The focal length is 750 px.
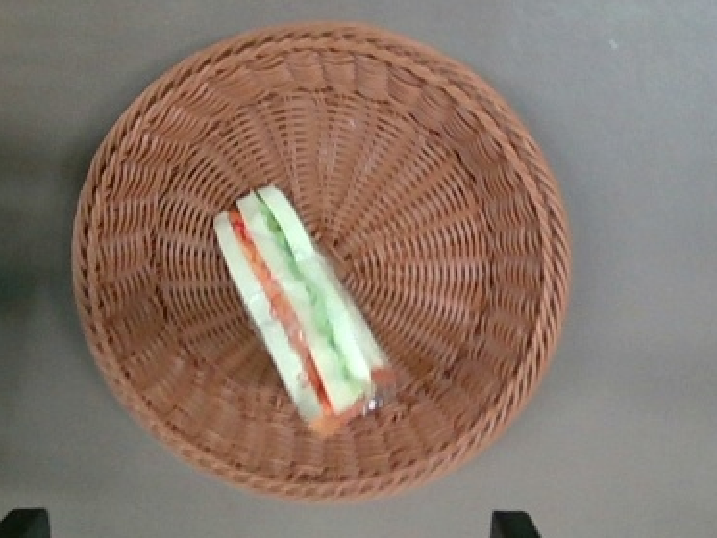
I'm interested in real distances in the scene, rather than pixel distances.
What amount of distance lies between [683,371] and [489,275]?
6.10 inches

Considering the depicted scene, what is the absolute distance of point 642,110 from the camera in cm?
46.7

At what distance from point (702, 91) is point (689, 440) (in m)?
0.238

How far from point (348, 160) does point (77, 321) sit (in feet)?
0.721

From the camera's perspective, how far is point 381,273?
477mm

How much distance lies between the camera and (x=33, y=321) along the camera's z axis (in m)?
0.508

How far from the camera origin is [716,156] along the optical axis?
0.474 metres

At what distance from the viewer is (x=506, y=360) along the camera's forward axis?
464 millimetres

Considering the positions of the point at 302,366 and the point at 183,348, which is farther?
the point at 183,348

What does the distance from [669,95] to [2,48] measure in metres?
0.415

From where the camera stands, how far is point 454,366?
0.496 meters

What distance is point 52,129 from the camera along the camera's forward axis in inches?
18.65

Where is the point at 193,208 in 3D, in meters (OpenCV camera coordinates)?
(-0.105, -0.038, 0.471)

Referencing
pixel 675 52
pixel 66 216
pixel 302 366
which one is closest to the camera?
pixel 302 366

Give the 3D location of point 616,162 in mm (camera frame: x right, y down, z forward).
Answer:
(162, -67, 476)

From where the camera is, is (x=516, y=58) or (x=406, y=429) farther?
(x=406, y=429)

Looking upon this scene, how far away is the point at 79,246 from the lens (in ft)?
1.433

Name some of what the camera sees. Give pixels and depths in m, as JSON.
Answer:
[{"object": "plastic-wrapped sandwich", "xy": [300, 310], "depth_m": 0.410}, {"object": "round wicker basket", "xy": [481, 158], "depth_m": 0.443}]
